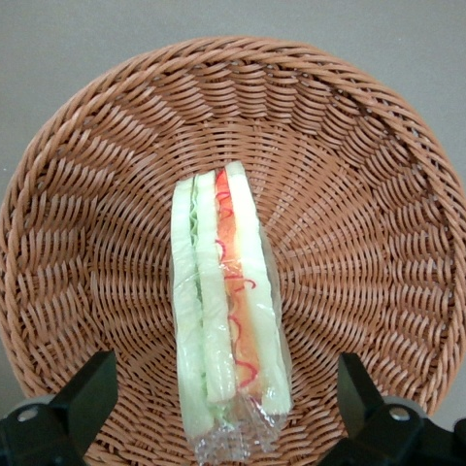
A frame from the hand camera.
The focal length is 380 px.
The basket located at (62, 215) is on the left or the right of the end effector? Use a full sentence.
Horizontally, the basket located at (62, 215) is offset from the gripper to the left.
How much further along its pointing direction must the tool tip go to reach the level of the basket located at (62, 215)? Use a full sentence.
For the fingertips to be even with the basket located at (62, 215), the arm must advance 9 cm.
What up/down adjustment of the end effector, in its own frame, centers it on the sandwich located at (227, 321)? Use a full sentence.
The up/down offset of the sandwich located at (227, 321) from the tool axis, in the gripper frame, is 1 cm up.
